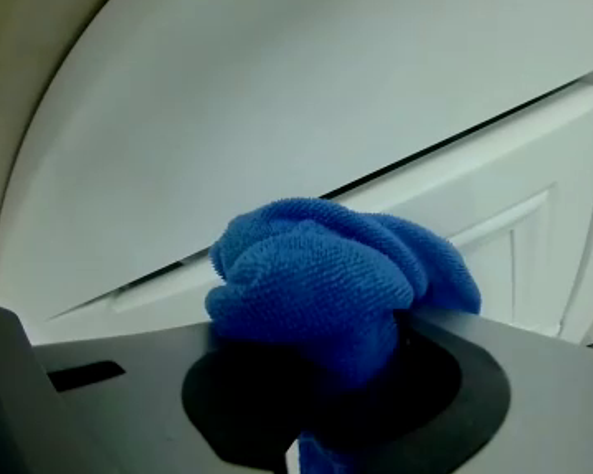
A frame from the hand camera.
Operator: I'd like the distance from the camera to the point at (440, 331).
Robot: 0.073 meters or so.
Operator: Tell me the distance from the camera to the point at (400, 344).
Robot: It's roughly 0.081 meters from the lens.
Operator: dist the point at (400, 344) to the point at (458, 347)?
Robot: About 0.020 meters apart.
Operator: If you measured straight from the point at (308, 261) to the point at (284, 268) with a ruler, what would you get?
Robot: roughly 0.006 meters
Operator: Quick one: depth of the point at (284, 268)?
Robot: 0.069 meters or so.
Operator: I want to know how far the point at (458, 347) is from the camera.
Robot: Its depth is about 0.064 meters.
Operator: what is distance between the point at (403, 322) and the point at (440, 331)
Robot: It's about 0.013 meters.
